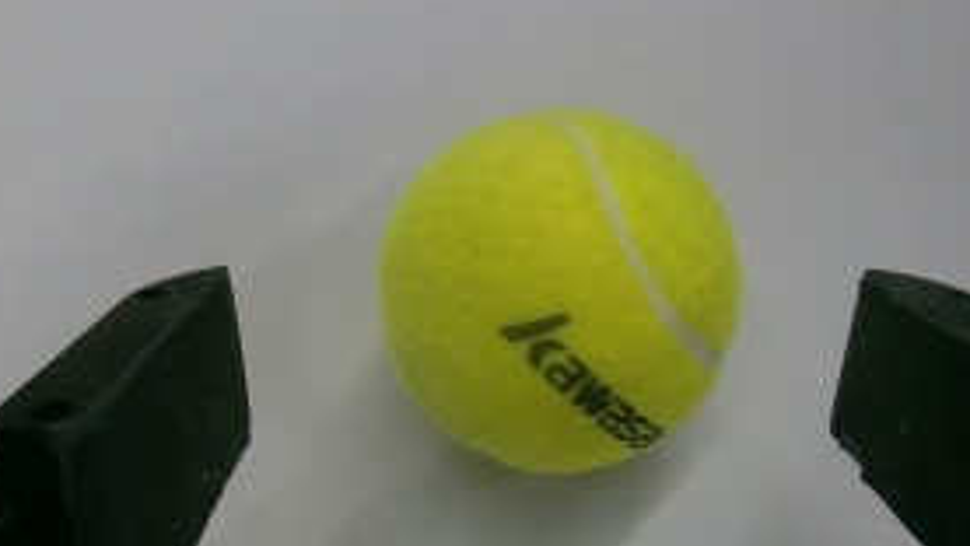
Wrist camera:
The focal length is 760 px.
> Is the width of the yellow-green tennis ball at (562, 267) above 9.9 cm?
No
